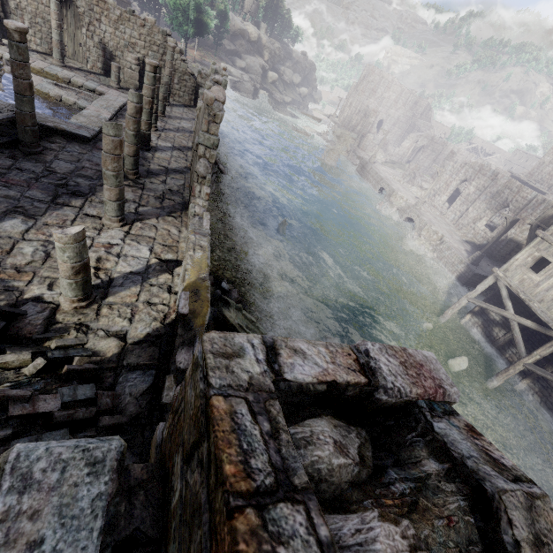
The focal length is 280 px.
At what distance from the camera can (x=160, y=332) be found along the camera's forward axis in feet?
24.0

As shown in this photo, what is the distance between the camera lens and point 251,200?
877 inches

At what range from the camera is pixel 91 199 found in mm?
10211

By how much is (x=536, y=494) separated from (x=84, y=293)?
26.4 ft

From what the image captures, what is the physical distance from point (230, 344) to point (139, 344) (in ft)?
21.7

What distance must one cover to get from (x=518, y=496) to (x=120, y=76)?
30288 mm

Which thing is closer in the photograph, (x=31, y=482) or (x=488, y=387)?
(x=31, y=482)

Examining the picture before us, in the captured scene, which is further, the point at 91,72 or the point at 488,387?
the point at 91,72

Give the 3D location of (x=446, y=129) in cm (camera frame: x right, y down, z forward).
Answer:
(4762, -4125, 7909)

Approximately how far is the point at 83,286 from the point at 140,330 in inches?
66.1

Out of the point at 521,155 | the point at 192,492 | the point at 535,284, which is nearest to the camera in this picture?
the point at 192,492

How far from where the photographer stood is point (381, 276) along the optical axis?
71.0 feet

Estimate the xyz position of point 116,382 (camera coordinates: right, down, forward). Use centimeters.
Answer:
(-346, 227, 609)

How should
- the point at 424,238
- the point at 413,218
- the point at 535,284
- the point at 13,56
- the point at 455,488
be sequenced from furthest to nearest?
the point at 413,218
the point at 424,238
the point at 535,284
the point at 13,56
the point at 455,488

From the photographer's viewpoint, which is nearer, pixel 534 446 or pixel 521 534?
pixel 521 534

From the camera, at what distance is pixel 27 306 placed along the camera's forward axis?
6576mm

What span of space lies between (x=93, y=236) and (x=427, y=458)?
10.3 meters

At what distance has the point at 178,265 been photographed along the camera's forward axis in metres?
9.34

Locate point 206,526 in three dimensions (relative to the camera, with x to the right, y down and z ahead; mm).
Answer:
(-202, 716, 818)

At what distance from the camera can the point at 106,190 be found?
878 centimetres

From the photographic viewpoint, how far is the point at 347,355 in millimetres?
1426

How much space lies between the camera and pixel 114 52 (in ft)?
70.2

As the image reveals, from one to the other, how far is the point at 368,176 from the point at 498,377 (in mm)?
32761
